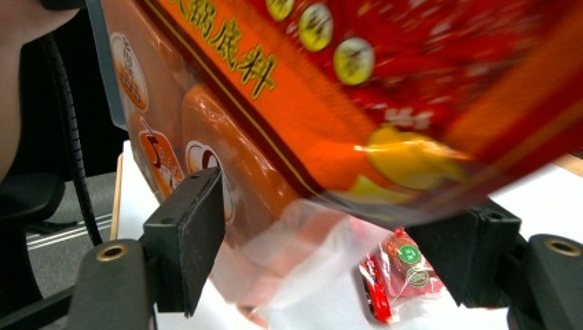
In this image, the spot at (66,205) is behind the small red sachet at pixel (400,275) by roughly 109.0 cm.
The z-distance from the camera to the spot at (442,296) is 23.6 cm.
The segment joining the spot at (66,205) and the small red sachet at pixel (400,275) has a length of 155.1 cm.
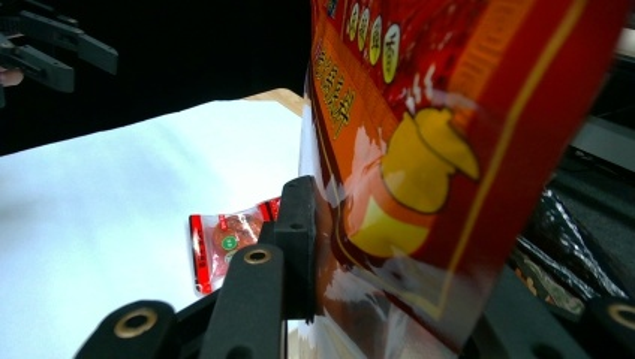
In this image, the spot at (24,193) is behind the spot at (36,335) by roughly 13.7 cm.
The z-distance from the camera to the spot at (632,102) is 136.9 cm.
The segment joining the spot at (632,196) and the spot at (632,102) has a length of 49.3 cm.
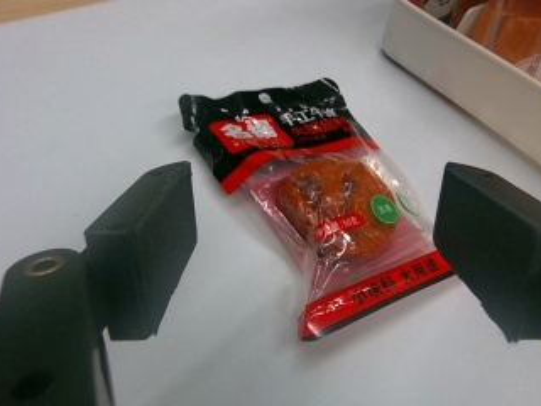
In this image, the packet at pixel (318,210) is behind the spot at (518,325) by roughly 10.1 cm.
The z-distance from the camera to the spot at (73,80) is 23.5 cm.
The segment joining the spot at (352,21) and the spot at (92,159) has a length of 26.2 cm.
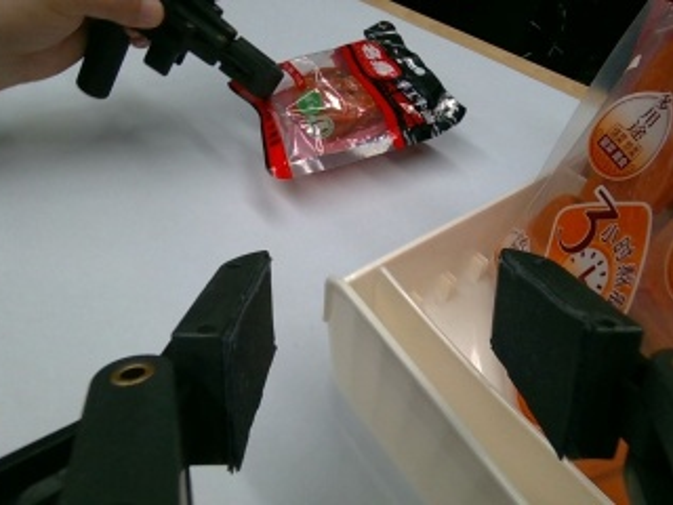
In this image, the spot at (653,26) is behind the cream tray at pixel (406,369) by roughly 4.5 cm.
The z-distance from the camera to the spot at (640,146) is 17.0 cm.
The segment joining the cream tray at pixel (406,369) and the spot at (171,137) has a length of 30.7 cm.
